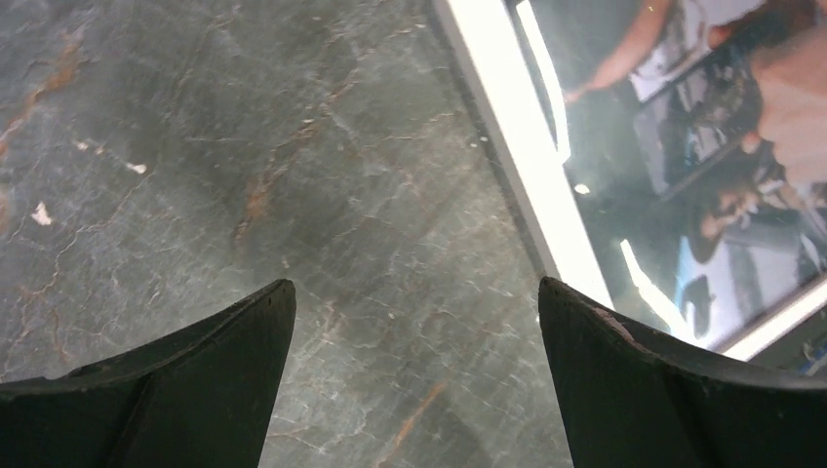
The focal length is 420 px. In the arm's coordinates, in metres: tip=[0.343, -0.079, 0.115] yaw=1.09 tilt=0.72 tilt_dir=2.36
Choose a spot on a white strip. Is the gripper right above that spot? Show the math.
White strip: pixel (478, 24)
Where the gripper would land: (371, 233)
Offset right in the image ≈ 0.062 m
Offset up in the image ≈ 0.116 m
Image right, in the arm's axes = (cos(yaw), sin(yaw)) = (cos(1.09), sin(1.09)) = (0.462, 0.887)
Image up, in the arm's axes = (-sin(yaw), cos(yaw)) = (-0.887, 0.462)
Move = offset right * image right + offset up * image up = 0.062 * (0.462, 0.887) + 0.116 * (-0.887, 0.462) = (-0.074, 0.109) m
Target = tip + move = (0.343, -0.079) + (-0.074, 0.109) = (0.269, 0.030) m
Distance to move = sqrt((-0.074)^2 + 0.109^2) = 0.132 m
Lined up (within 0.02 m)? 0.132 >= 0.02, so no
